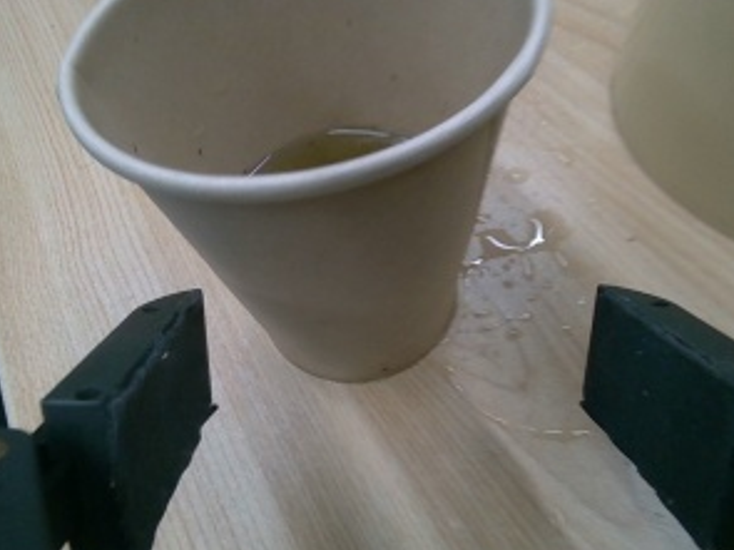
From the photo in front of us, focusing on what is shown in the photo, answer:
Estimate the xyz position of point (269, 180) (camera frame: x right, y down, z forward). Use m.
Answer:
(-0.012, -0.012, 0.069)

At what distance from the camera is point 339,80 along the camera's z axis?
12.5 centimetres

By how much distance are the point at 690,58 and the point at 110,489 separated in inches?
6.12

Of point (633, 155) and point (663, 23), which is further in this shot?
point (633, 155)

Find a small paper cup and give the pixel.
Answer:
(324, 170)

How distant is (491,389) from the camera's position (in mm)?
134

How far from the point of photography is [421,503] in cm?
12.1

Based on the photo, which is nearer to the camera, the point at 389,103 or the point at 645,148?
the point at 389,103

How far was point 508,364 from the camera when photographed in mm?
137

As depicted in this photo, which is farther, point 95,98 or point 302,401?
point 302,401

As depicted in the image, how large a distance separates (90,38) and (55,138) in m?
0.137

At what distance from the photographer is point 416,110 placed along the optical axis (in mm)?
124

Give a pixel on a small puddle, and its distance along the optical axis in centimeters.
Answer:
(516,250), 15.5 centimeters

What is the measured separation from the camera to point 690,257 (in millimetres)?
149

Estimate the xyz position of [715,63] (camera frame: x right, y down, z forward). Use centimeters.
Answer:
(8.2, -5.0, 13.0)

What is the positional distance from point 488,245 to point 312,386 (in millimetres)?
64

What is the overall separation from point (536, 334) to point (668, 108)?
0.073 metres

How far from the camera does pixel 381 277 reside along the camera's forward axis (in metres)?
0.095

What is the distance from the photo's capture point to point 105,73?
3.51 inches
